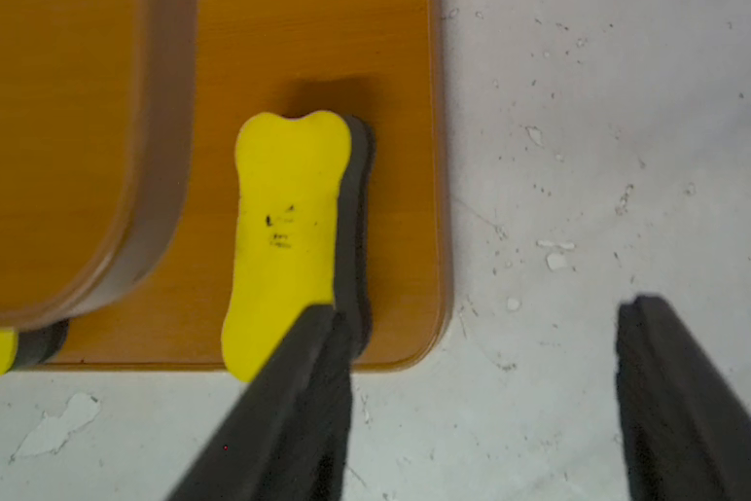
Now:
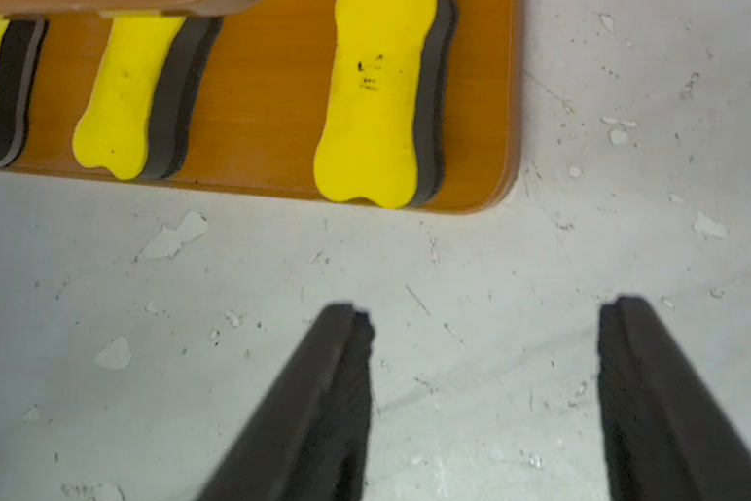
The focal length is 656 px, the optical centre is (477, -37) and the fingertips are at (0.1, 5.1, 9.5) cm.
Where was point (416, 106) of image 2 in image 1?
[335, 260]
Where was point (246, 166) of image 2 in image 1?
[141, 337]
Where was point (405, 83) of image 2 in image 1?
[321, 236]
